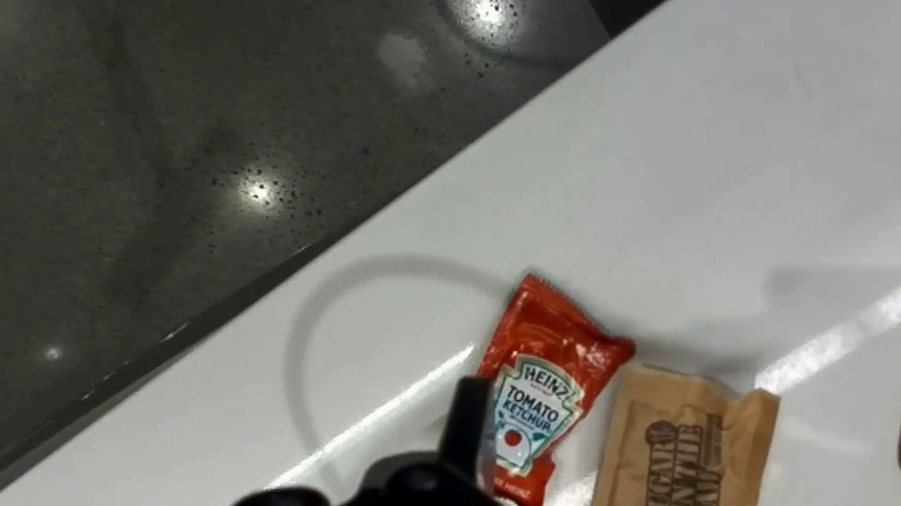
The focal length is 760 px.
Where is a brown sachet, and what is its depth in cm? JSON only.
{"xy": [684, 468], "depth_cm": 23.6}
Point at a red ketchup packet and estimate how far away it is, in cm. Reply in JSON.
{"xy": [546, 395], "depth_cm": 23.4}
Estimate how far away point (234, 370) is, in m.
0.248
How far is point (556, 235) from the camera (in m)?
0.229
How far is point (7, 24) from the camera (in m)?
1.127
